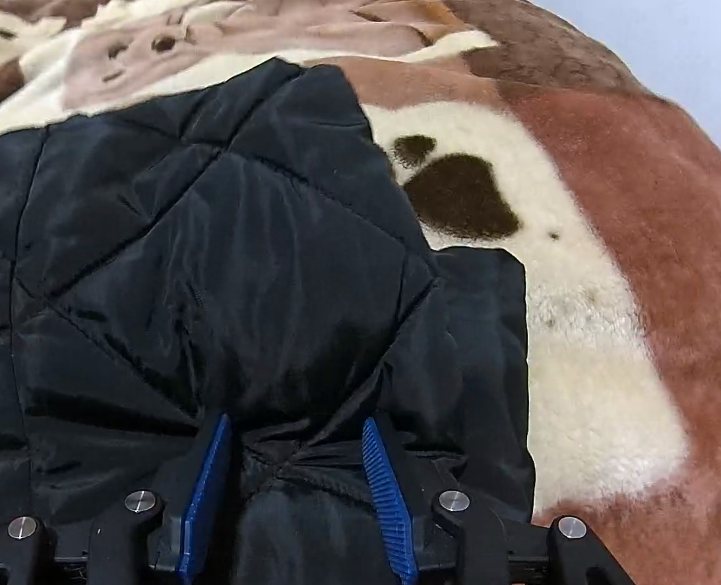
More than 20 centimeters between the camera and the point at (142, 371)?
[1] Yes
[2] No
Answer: 2
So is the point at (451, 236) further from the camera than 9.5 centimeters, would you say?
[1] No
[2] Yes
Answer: 2
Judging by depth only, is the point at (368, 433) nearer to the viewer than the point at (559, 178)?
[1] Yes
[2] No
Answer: 1
